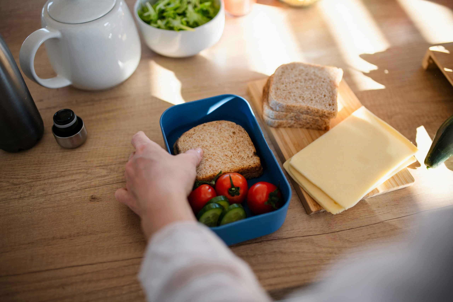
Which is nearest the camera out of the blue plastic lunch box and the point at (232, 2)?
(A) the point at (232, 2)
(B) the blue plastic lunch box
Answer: B
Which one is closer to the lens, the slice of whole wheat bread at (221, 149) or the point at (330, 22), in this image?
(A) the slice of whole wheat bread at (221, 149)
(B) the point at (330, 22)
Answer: A
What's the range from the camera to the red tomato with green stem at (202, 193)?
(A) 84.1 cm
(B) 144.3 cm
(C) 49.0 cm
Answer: C
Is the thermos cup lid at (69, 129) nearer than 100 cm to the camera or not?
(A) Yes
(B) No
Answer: A
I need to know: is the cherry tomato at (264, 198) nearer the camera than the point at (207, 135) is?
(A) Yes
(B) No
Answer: A
